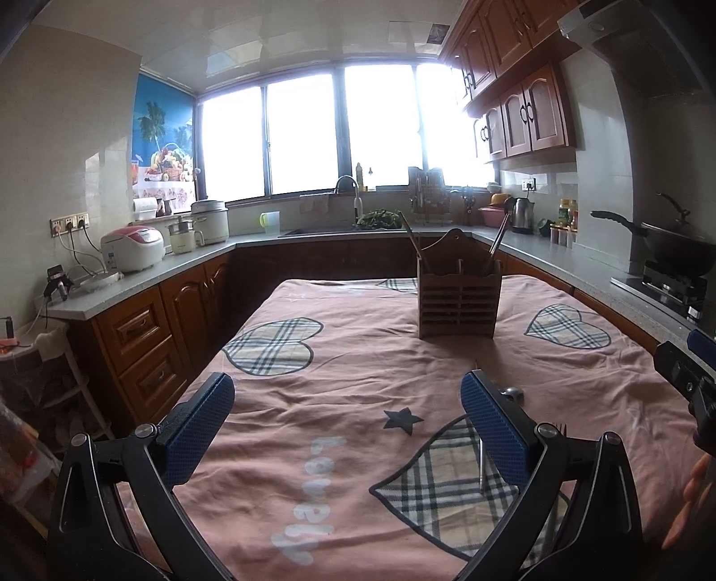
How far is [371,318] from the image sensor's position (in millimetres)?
551

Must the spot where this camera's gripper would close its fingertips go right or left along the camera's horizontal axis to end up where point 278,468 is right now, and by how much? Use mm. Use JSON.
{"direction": "left", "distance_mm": 64}

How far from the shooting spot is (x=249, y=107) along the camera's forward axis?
6.430ft

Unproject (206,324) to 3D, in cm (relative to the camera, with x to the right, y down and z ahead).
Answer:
(-71.0, 15.9, 129.3)

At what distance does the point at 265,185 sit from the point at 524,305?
217.9 centimetres

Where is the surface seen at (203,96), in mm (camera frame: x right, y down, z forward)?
(-1344, -1874, 1877)

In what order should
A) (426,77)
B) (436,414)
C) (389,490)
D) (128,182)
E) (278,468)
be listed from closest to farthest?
(389,490) → (278,468) → (436,414) → (128,182) → (426,77)

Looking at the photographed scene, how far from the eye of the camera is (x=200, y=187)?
7.116ft

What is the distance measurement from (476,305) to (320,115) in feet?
7.237

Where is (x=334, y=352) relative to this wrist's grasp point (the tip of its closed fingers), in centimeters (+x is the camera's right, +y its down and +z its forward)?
(-1.5, 5.9, 30.0)

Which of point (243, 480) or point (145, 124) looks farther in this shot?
point (145, 124)

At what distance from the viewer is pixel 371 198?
1.951 meters

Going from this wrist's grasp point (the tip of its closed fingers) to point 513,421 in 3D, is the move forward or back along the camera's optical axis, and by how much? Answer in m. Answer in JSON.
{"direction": "back", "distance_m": 0.061}

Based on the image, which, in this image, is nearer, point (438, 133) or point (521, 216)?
point (521, 216)

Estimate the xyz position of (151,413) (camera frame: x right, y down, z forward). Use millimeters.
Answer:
(-755, 470, 808)

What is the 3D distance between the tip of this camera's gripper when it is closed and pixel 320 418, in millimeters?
195

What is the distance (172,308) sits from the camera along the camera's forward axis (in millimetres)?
1030

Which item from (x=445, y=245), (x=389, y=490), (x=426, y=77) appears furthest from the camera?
(x=426, y=77)

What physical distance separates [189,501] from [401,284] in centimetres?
68.7

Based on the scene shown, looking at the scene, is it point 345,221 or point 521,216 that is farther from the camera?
point 345,221

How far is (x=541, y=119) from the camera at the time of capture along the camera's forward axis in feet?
2.824

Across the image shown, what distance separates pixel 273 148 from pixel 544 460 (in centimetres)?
250.9

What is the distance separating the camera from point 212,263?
4.461 ft

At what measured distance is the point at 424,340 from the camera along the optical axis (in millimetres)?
456

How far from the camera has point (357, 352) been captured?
428 mm

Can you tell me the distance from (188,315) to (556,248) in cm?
170.1

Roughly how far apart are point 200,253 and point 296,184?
1.132 metres
